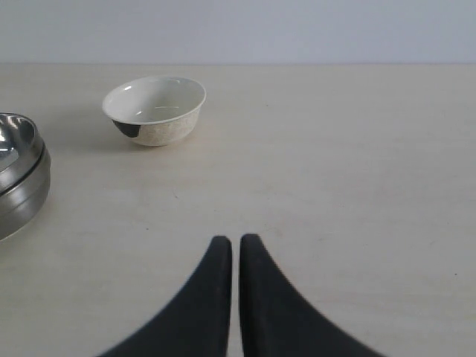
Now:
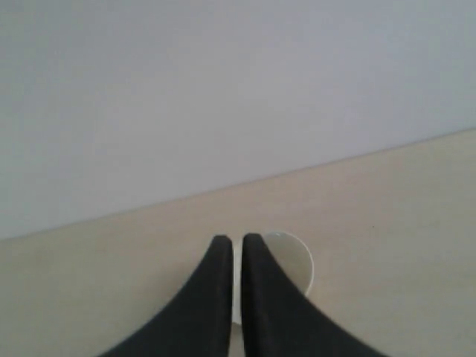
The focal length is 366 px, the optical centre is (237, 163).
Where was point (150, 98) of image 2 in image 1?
out of view
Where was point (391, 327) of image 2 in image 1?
[251, 157]
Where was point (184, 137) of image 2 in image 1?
out of view
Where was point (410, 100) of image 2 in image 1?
[326, 16]
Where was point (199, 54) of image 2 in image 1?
out of view
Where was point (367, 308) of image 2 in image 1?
[236, 145]
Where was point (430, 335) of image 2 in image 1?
[280, 164]
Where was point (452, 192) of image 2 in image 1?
[335, 94]
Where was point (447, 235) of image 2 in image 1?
[320, 115]
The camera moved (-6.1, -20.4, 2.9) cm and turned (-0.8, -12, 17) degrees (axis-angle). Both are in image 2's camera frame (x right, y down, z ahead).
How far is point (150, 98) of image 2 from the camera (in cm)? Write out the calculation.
Same point in image 1: out of view, so can't triangulate
Depth ≈ 54.3 cm
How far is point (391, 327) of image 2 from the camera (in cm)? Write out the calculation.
Same point in image 1: (251, 157)
Lens distortion: small
Without the rotation = (251, 157) rotated by (0.8, 12, -17) degrees = (325, 136)
Shift in y = 136 − 327 = -191 px
Pixels from centre = 136 − 163 = -27 px
Depth = (focal length × move down − pixels from centre × move ahead) / shift = (366 × (-20.4) − (-27) × 2.9) / (-191) = (-7466.4 − (-78.3)) / (-191) = -7388.1 / (-191) = 38.7 cm
